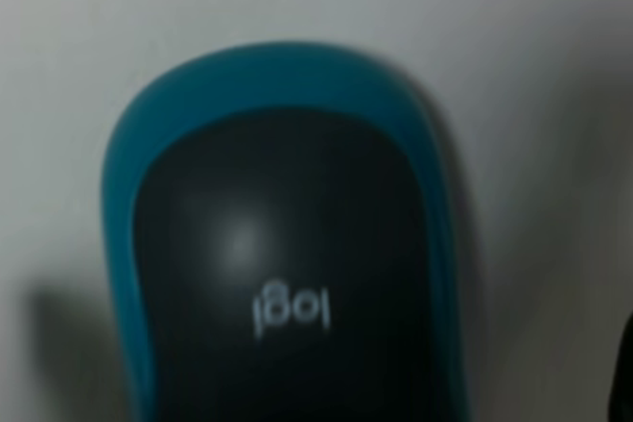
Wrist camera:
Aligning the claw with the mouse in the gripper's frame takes 0.2 centimetres right and 2.7 centimetres up.
